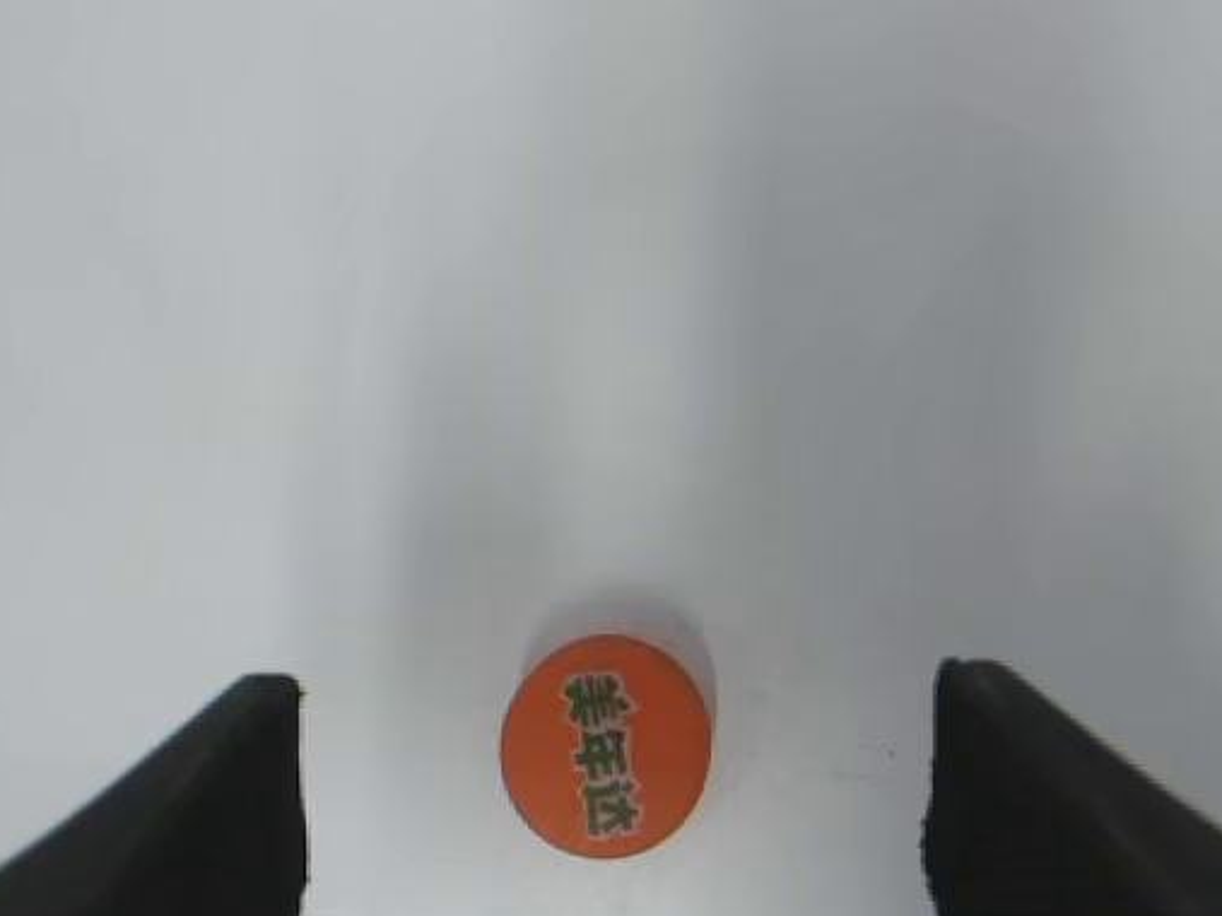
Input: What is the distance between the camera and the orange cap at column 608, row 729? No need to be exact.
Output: 14 cm, roughly.
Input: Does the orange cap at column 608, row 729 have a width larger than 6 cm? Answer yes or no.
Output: No.
